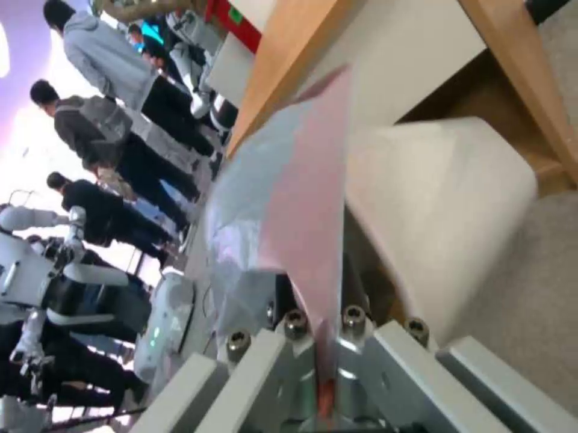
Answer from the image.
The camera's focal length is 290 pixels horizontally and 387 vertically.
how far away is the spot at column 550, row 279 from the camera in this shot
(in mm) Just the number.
444
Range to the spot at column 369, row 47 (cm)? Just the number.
36.5
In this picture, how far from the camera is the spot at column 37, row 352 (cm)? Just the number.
160.1
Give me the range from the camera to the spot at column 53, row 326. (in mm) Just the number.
1761
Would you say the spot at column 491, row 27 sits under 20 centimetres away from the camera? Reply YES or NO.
NO
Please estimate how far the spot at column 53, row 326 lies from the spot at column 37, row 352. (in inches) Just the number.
6.9
